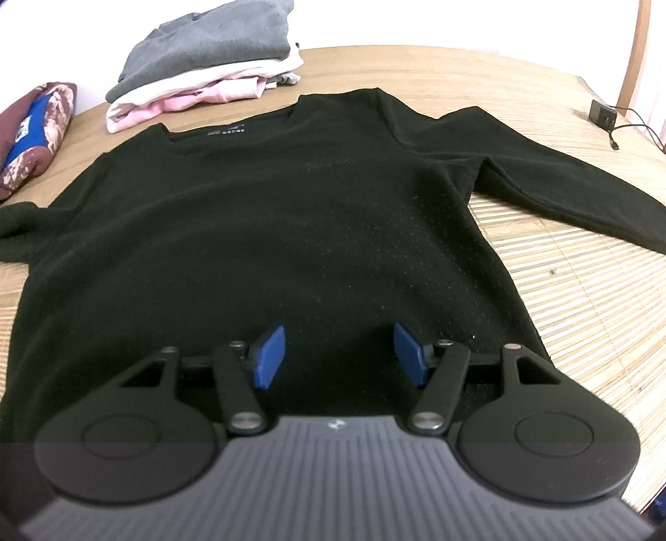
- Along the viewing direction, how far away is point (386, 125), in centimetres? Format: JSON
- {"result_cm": 28.3}
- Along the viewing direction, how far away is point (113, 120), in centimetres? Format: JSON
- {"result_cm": 37.4}
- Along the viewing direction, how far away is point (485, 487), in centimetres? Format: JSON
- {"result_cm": 4.0}
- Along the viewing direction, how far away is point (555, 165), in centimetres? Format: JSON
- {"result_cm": 26.1}
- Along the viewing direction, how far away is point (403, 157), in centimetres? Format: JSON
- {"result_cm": 24.8}
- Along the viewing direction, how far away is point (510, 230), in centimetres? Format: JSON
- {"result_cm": 22.5}
